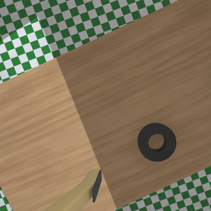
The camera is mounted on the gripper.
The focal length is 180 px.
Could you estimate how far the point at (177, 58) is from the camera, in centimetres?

32.1

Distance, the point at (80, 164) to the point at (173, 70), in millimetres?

244

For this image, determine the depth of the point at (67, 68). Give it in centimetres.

33.9

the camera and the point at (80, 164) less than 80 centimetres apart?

yes

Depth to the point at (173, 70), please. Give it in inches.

12.7

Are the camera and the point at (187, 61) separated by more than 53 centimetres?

no

